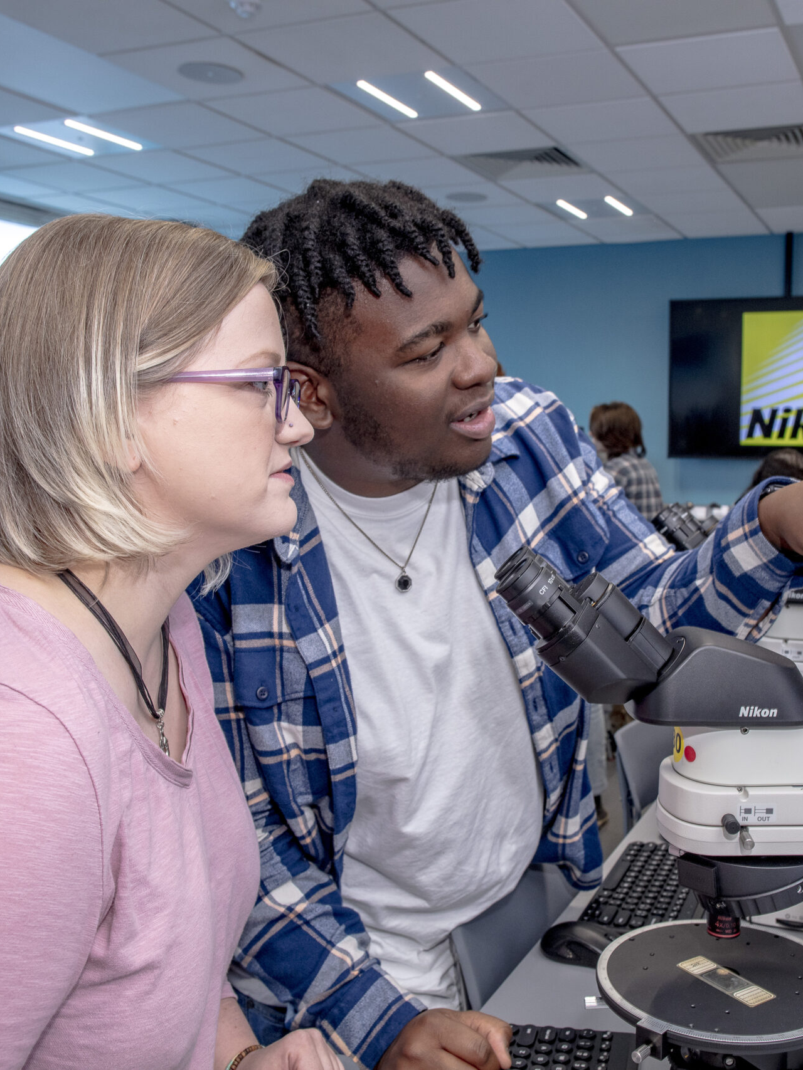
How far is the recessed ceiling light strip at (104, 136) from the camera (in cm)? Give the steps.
Endpoints: (64, 120), (143, 149)
True span: about 40.9 cm
Span in pixels = sqrt((143 - 64)^2 + (149 - 120)^2) = 84 px
Focal length: about 970 px
Depth = focal length * true span / span in pixels = 970 * 40.9 / 84 = 472.3 cm
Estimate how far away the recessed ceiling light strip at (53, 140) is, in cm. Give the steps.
Endpoints: (12, 128), (94, 154)
True span: about 42.6 cm
Span in pixels = sqrt((94 - 12)^2 + (154 - 128)^2) = 86 px
Depth = focal length * true span / span in pixels = 970 * 42.6 / 86 = 480.5 cm
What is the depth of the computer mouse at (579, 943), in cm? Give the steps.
Endpoints: (541, 947), (629, 929)
True span: about 10.7 cm
Span in pixels = sqrt((629 - 541)^2 + (947 - 929)^2) = 90 px
Depth = focal length * true span / span in pixels = 970 * 10.7 / 90 = 115.3 cm
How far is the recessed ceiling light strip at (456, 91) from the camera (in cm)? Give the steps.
Endpoints: (425, 71), (480, 110)
True span: about 27.4 cm
Span in pixels = sqrt((480 - 425)^2 + (110 - 71)^2) = 67 px
Depth = focal length * true span / span in pixels = 970 * 27.4 / 67 = 396.7 cm
